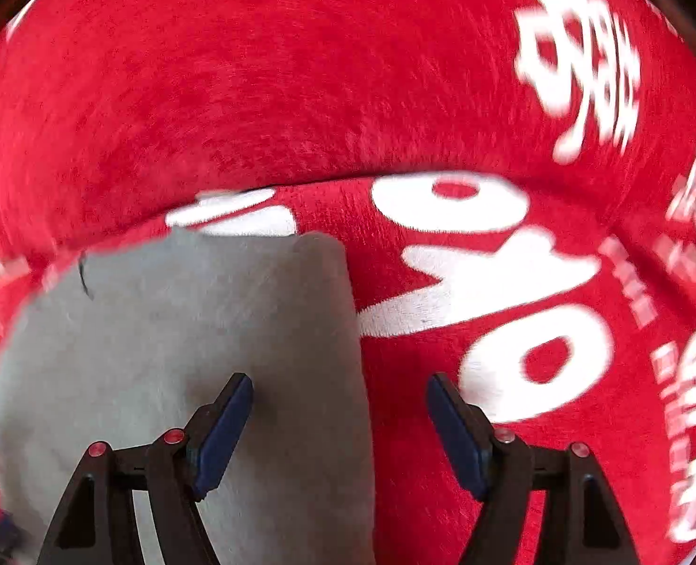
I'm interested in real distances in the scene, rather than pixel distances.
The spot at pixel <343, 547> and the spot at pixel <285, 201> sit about 0.218 m from each other.
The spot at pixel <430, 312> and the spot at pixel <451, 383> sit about 0.057 m from each other.
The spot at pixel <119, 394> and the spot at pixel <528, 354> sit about 0.243 m from each other.
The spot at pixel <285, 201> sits 0.210 m from the camera.
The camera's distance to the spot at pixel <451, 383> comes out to 0.102 m.
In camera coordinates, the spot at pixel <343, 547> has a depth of 0.083 m.
